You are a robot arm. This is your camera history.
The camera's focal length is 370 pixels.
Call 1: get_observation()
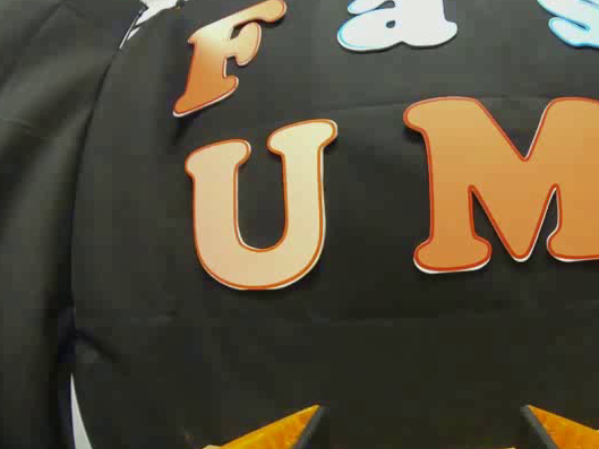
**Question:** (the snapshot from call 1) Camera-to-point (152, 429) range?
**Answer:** 69.3 cm.

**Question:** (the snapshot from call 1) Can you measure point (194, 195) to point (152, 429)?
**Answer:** 61.7 cm.

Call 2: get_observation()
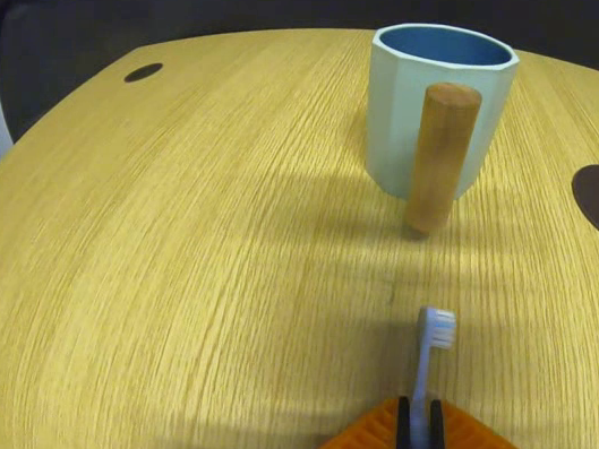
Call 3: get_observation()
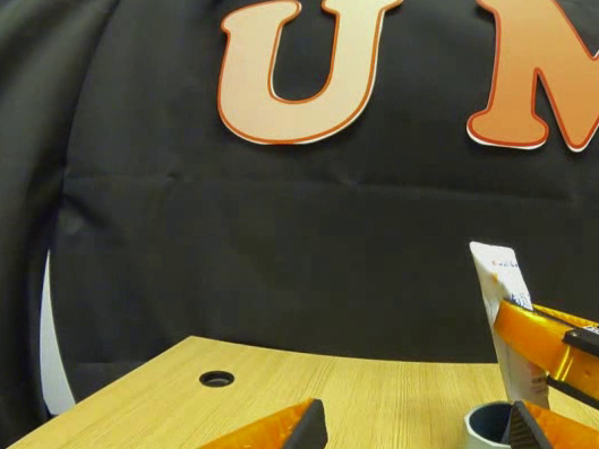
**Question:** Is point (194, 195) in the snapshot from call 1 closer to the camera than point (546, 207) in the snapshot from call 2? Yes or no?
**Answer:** No.

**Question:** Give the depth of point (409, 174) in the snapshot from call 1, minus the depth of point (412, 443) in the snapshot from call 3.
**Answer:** 23.5 cm.

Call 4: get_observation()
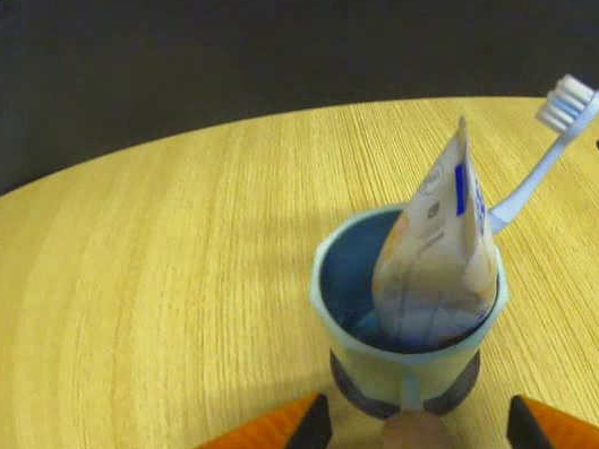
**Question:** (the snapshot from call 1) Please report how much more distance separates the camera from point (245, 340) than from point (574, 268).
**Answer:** 17.8 cm.

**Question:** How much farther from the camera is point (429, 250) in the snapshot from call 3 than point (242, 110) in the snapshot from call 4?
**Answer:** 14.4 cm.

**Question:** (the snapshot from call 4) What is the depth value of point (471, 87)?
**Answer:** 35.7 cm.

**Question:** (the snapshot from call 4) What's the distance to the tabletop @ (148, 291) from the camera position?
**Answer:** 27.4 cm.

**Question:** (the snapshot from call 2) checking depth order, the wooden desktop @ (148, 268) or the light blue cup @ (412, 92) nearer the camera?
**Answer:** The light blue cup.

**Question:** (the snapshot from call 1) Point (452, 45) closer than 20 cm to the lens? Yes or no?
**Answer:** No.

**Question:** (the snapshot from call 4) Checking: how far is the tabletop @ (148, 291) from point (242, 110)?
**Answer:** 23.5 cm.

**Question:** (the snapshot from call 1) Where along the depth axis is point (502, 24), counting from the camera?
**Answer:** 55.1 cm.

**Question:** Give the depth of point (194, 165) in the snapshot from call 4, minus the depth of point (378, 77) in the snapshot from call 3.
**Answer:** -15.0 cm.

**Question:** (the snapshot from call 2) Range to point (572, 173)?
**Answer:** 21.1 cm.

